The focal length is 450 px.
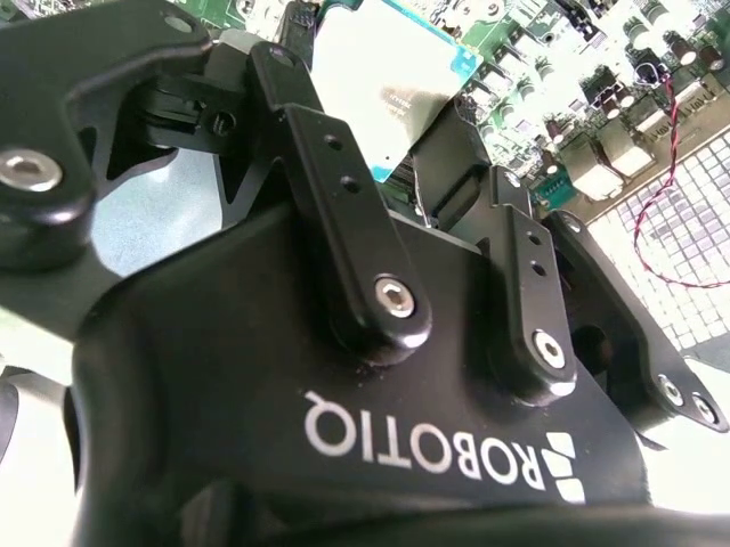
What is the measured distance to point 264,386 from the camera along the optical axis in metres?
0.061

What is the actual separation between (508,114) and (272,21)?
129 mm

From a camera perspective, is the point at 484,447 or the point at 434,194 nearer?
the point at 484,447

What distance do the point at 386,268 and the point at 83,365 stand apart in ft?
0.150

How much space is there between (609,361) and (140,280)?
0.351 ft

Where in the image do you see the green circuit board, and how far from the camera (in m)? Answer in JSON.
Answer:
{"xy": [519, 58], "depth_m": 0.215}

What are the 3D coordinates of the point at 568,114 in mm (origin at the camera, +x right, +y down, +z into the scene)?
(112, -85, 243)

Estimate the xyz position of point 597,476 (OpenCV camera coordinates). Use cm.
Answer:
(4.1, 3.6, 7.8)

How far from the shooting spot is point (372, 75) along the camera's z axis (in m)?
0.150

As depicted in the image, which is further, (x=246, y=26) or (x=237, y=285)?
(x=246, y=26)

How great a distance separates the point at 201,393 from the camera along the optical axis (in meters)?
0.057

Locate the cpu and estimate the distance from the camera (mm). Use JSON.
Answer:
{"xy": [382, 80], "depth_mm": 151}

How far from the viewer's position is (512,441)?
0.074 m

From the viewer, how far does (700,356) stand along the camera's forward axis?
18.8cm

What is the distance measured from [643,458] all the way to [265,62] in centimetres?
12.1

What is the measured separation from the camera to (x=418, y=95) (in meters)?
0.157

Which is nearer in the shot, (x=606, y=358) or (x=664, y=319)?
(x=606, y=358)

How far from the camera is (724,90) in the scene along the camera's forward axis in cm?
21.4

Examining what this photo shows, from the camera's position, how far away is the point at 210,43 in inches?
4.22
